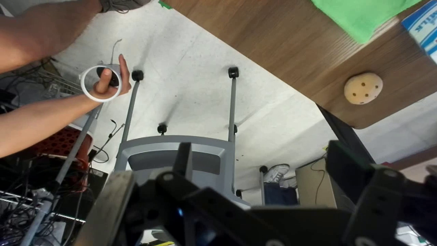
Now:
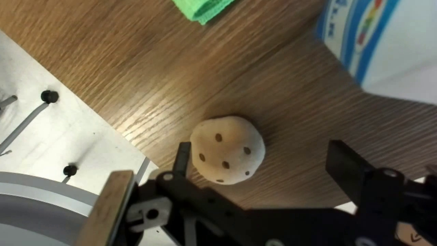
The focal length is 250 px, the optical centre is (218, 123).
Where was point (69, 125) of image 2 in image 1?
[155, 94]
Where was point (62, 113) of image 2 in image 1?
[148, 86]
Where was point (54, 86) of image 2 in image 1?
[138, 67]
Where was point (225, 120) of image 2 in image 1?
[364, 75]
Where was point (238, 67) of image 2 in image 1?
[369, 51]
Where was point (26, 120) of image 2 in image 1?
[132, 98]
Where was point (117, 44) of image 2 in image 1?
[310, 55]
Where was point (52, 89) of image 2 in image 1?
[137, 69]
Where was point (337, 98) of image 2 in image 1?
[418, 53]
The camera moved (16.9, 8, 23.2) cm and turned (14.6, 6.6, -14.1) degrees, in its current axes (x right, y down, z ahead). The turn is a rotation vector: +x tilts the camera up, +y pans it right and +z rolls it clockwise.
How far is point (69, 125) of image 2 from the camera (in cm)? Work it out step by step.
In image 1: (155, 94)
Lens distortion: small
With the camera's turn undone = (155, 94) rotated by (-14.6, -6.6, 14.1) degrees = (125, 139)
Shift in x = 125 - 69 = 56 px
Pixels from centre = 125 - 218 = -93 px
Depth = (focal length × move right - pixels from centre × move ahead) / shift = (250 × 16.9 - (-93) × 23.2) / 56 = (4225 - (-2157.6)) / 56 = 6382.6 / 56 = 114.0 cm
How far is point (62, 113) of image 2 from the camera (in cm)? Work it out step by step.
In image 1: (148, 86)
Lens distortion: small
With the camera's turn undone = (148, 86) rotated by (-14.6, -6.6, 14.1) degrees = (121, 129)
Shift in x = 121 - 62 = 59 px
Pixels from centre = 121 - 218 = -97 px
Depth = (focal length × move right - pixels from centre × move ahead) / shift = (250 × 16.9 - (-97) × 23.2) / 59 = (4225 - (-2250.4)) / 59 = 6475.4 / 59 = 109.8 cm
